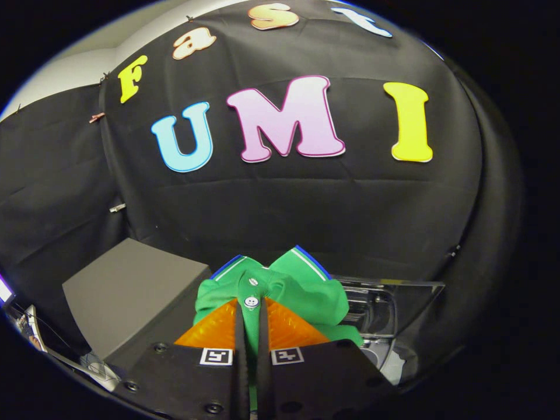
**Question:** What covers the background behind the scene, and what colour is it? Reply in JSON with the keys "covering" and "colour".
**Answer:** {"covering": "cloth", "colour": "black"}

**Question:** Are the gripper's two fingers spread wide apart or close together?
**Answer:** Close together

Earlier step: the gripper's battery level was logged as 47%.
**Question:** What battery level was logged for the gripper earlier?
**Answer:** 47%

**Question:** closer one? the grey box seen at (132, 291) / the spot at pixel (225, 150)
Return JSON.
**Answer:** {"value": "grey box seen at (132, 291)"}

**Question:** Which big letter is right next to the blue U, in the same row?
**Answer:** The M

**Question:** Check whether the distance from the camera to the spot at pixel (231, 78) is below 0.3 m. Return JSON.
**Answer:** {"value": false}

